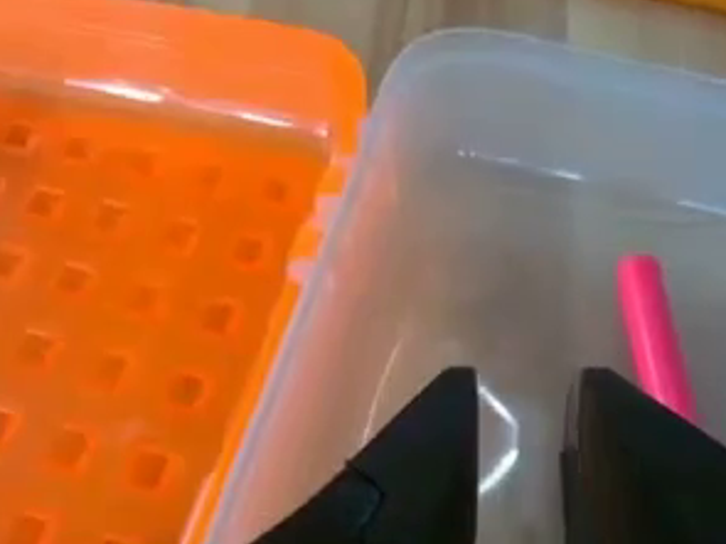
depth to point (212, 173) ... 7.4 inches.
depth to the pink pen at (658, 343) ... 5.8 inches.
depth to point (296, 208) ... 7.1 inches.
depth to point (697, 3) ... 8.0 inches.
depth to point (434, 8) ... 8.5 inches.
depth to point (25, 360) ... 6.8 inches.
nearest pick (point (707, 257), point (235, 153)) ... Point (707, 257).
